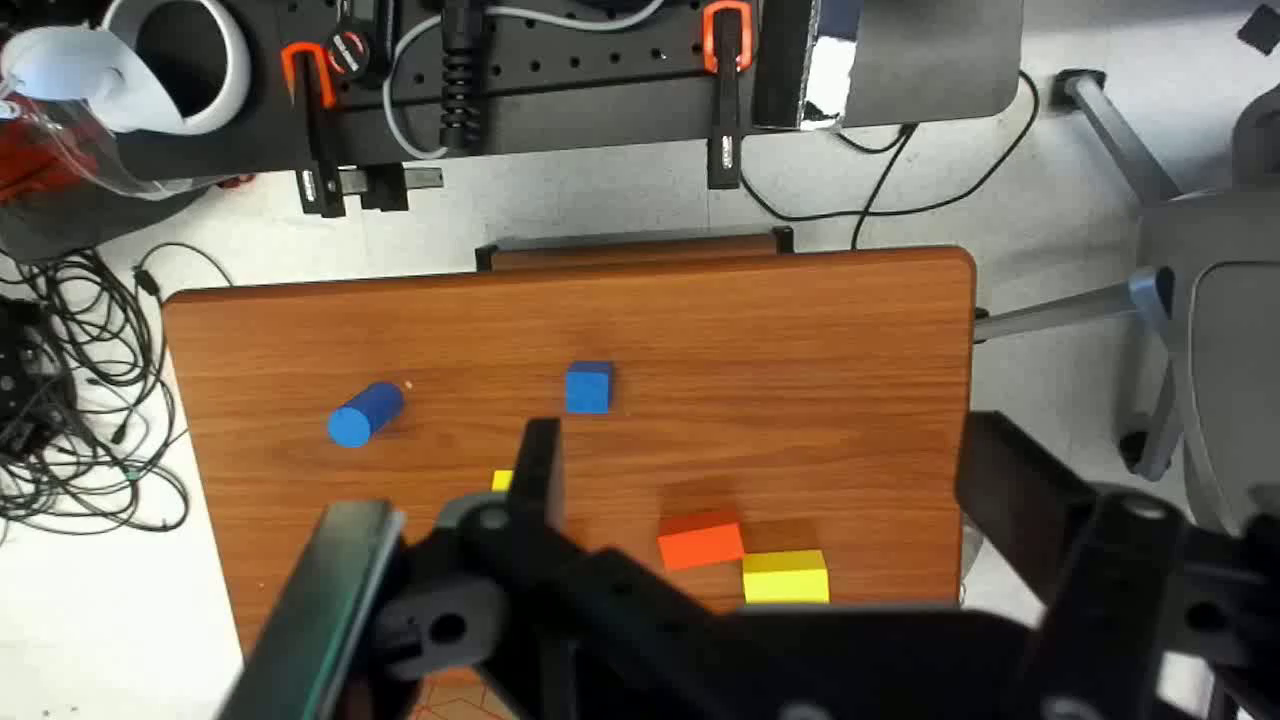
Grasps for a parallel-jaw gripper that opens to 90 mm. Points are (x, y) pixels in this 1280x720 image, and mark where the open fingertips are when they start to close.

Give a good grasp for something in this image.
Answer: [[559, 381], [627, 382]]

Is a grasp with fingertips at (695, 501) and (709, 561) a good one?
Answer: Yes

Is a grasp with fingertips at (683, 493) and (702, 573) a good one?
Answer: Yes

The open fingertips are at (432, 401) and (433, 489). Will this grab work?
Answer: No

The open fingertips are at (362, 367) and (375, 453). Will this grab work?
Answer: Yes

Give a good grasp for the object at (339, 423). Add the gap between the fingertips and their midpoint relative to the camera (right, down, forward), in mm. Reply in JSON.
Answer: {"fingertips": [[347, 385], [391, 439]], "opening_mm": 51, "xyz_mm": [-201, 37, 542]}

